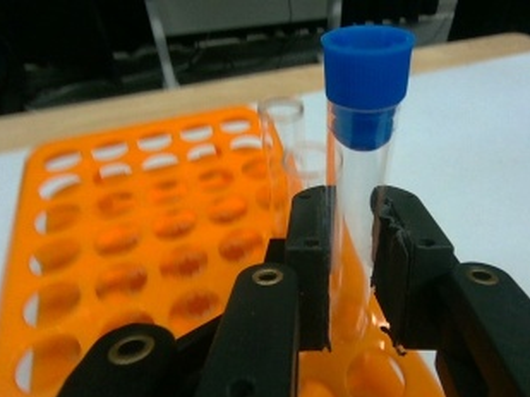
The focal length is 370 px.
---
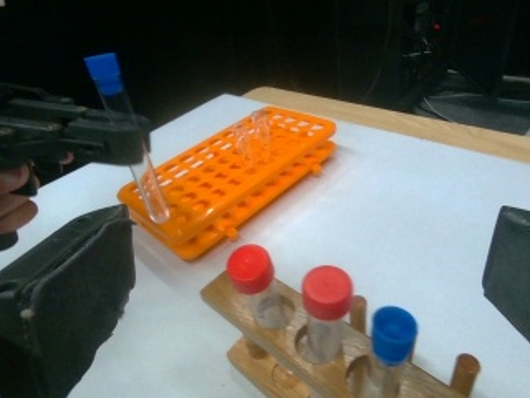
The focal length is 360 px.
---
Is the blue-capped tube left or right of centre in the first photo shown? right
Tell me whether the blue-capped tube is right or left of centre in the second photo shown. left
